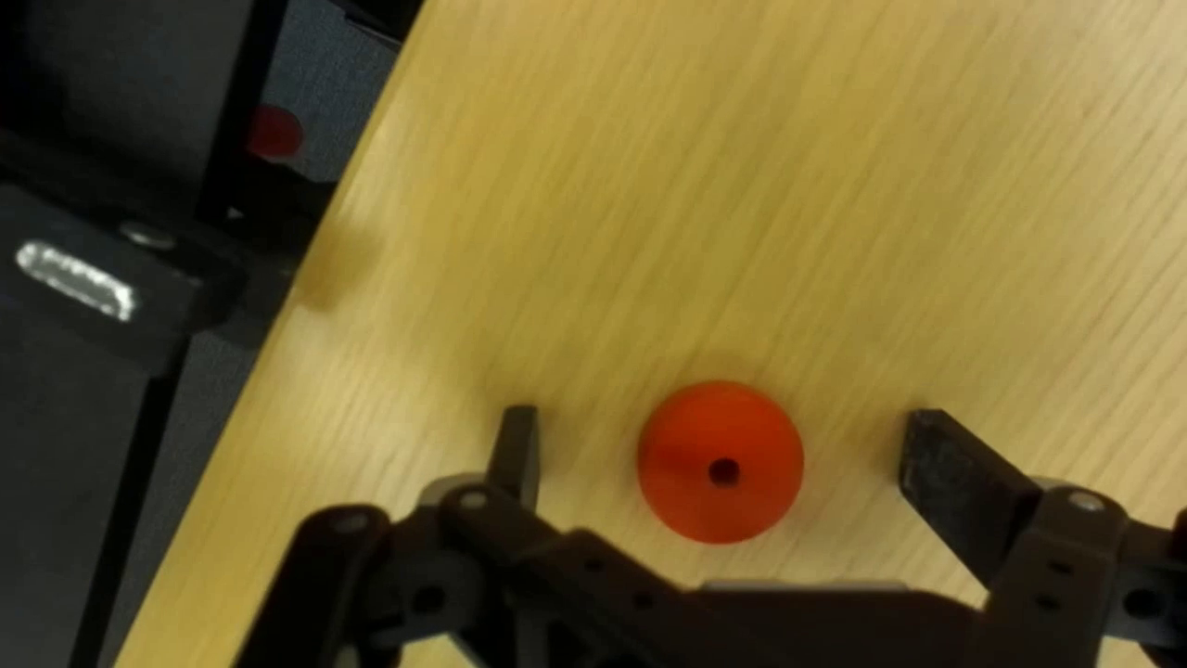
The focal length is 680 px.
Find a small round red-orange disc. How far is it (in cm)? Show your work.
Location: (719, 442)
Opposite edges: (638, 462), (803, 462)
Size in pixels = 803 - 638 = 165 px
Real size ≈ 3.6 cm
Distance = focal length · real size / size in pixels = 680 · 3.6 / 165 = 14.8 cm
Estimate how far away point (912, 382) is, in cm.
15.6
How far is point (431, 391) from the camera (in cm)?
15.7
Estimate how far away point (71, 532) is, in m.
0.171
